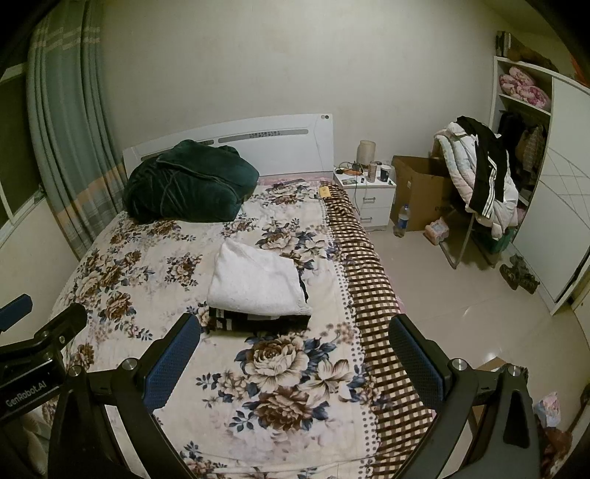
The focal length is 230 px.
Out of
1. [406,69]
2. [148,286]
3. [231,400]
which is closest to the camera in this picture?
[231,400]

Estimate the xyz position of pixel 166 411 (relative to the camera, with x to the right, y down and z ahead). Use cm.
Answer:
(-37.8, 48.5, 47.6)

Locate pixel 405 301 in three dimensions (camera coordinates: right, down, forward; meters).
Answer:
(0.732, 0.332, 1.325)

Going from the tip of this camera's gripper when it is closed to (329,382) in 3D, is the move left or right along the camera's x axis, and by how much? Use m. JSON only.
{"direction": "right", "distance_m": 0.102}

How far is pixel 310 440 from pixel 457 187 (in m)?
1.658

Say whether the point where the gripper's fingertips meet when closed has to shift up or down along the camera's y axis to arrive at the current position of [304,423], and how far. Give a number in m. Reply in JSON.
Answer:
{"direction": "down", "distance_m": 0.418}

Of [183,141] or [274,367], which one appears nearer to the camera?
[274,367]

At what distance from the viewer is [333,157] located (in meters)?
1.716

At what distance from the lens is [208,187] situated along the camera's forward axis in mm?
1212

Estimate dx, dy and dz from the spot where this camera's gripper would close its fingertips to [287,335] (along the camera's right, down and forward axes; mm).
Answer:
(-18, 229, 549)

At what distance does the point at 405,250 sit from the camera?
5.519 feet

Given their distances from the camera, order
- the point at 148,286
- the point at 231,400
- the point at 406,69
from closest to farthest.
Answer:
1. the point at 231,400
2. the point at 148,286
3. the point at 406,69

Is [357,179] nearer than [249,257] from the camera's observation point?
No

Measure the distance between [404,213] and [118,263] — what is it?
6.618ft

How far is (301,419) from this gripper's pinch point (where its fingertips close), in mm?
539

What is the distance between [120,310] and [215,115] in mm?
1467

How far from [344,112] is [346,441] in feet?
6.250

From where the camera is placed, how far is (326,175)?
5.490 feet

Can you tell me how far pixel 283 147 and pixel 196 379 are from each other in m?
1.580

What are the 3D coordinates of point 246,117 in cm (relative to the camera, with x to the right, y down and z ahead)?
(-34.4, -99.6, 147.8)

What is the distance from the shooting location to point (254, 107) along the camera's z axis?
1.436 m

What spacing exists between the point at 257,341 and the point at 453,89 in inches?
95.24

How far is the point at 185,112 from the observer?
1.387 meters

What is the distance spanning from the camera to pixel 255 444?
0.424m

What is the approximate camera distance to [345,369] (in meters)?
0.573

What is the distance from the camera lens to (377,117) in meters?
1.514
